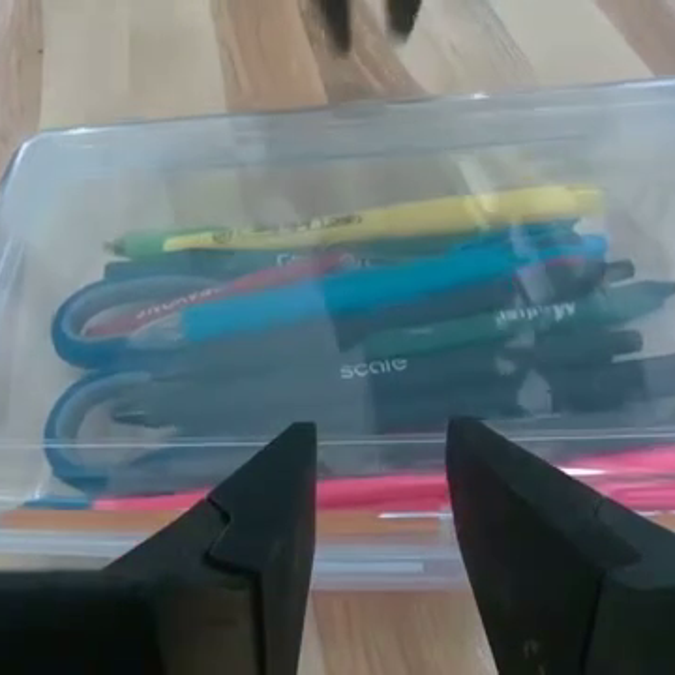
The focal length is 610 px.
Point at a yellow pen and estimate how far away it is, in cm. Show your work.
Location: (546, 203)
Edges: (118, 254), (600, 198)
Size in pixels = √((600 - 118)² + (254 - 198)²) = 485 px
Physical size ≈ 16.7 cm
Depth = focal length × physical size / size in pixels = 610 × 16.7 / 485 = 21.0 cm
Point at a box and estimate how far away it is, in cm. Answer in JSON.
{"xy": [522, 261], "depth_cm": 18.9}
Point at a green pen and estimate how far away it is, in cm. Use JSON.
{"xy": [614, 306], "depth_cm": 18.0}
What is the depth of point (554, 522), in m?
0.069
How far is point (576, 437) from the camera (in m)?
0.160
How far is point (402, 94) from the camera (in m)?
0.246
